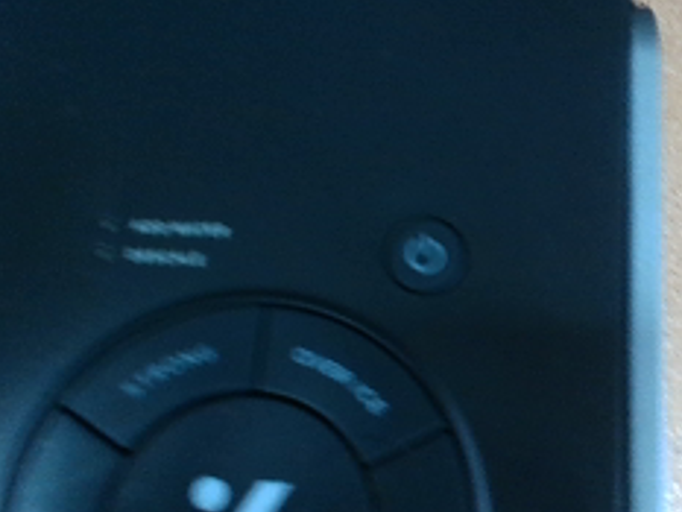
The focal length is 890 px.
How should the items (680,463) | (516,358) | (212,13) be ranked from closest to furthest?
(516,358) < (212,13) < (680,463)

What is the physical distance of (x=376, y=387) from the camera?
0.132m

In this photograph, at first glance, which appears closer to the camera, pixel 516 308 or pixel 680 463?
pixel 516 308

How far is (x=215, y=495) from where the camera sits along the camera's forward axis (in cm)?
13.0

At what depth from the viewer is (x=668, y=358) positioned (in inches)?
16.85

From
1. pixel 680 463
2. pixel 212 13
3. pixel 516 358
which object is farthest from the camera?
pixel 680 463

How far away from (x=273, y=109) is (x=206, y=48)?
0.053 ft

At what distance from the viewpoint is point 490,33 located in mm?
147

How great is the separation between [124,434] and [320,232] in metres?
0.041

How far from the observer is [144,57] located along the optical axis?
15.1 centimetres

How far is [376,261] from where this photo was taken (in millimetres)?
138

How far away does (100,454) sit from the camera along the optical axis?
133 millimetres

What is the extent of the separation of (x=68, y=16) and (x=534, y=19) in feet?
0.257

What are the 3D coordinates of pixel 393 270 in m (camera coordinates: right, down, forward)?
(0.008, 0.002, 0.137)

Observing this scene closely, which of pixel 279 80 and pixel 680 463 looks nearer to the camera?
pixel 279 80

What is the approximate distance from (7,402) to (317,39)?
0.245ft

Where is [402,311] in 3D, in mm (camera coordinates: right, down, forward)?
(9, 8, 135)

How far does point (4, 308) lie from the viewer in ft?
0.465

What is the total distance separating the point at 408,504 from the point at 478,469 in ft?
0.037

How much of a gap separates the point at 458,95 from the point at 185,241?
0.162ft

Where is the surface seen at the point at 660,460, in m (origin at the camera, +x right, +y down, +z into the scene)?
(0.046, 0.029, 0.127)

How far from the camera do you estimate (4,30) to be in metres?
0.155

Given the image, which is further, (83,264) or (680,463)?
(680,463)
